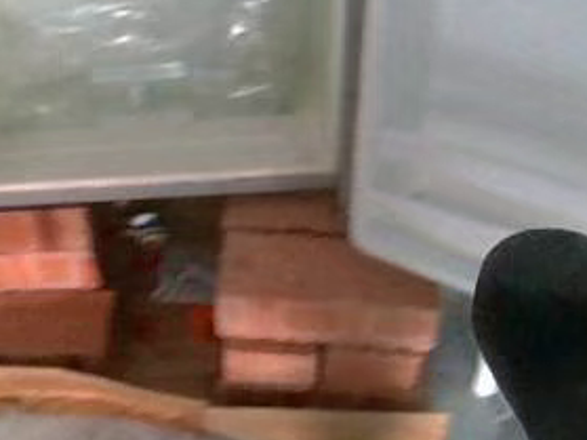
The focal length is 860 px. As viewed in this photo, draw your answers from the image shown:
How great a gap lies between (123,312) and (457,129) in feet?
1.608

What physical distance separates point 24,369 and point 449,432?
17.83 inches

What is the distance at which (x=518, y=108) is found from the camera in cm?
67.5

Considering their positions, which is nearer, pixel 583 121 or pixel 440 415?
pixel 583 121

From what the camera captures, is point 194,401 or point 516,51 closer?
point 516,51

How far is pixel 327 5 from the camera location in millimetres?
762

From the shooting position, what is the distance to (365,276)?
2.718ft

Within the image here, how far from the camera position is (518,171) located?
2.053ft

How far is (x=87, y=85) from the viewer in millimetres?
885

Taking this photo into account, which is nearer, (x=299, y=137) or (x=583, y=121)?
(x=583, y=121)

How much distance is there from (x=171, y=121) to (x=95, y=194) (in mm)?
117

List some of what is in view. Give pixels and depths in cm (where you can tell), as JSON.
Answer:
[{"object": "clear crisper drawer", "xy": [120, 30]}, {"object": "wooden board", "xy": [203, 424], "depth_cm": 88.0}]

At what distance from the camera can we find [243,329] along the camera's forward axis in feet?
2.719

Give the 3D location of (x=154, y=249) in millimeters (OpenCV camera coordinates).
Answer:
(-179, 39, 1080)

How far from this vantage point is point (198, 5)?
0.823 metres

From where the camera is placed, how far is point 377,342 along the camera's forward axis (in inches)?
32.79

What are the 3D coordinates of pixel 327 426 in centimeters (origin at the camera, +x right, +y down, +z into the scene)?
(3.1, 20.7, 86.9)

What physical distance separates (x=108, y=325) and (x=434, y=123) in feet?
1.491
